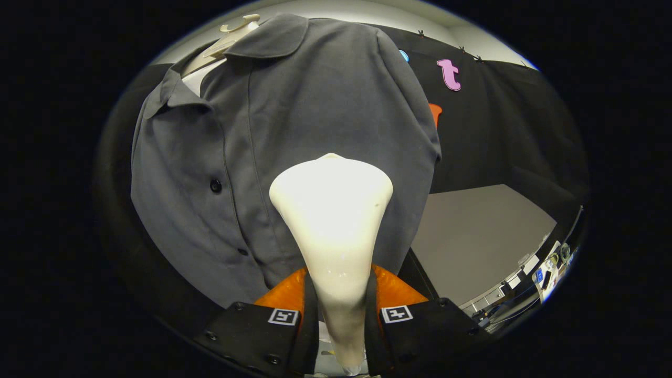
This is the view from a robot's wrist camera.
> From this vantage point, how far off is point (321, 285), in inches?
Approximately 4.2 in.
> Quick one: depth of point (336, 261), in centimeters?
Approximately 10.8 cm.
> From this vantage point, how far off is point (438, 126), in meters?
Approximately 0.852 m.
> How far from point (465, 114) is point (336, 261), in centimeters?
Approximately 128.5 cm.
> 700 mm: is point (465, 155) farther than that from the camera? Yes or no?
Yes.
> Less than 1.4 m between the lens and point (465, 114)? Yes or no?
Yes.
